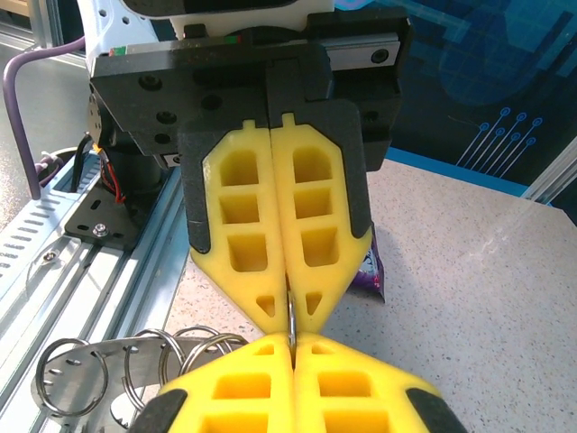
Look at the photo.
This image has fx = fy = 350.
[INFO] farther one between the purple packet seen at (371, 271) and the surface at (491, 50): the surface at (491, 50)
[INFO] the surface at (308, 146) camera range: 4.0 in
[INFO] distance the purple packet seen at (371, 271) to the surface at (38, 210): 14.4 in
